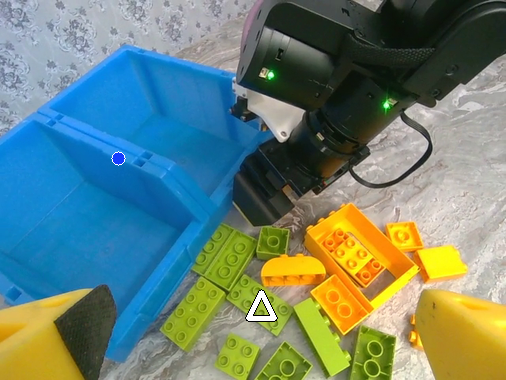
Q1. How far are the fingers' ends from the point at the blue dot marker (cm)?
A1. 26.0 cm

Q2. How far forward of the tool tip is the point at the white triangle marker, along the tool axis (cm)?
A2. 16.2 cm

